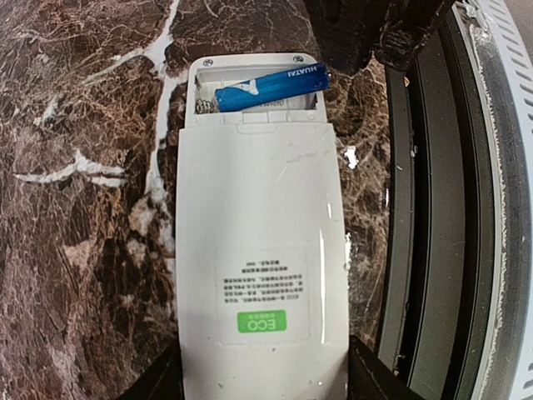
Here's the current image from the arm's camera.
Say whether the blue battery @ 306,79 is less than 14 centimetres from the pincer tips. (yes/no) yes
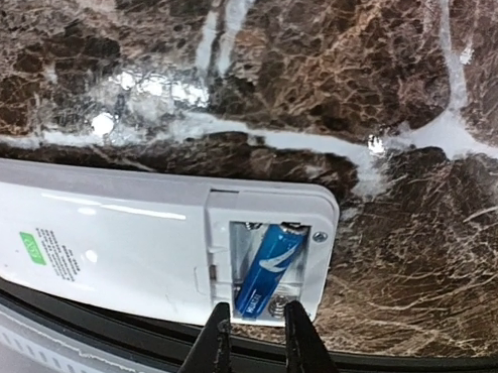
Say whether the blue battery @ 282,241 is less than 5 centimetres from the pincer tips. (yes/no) yes
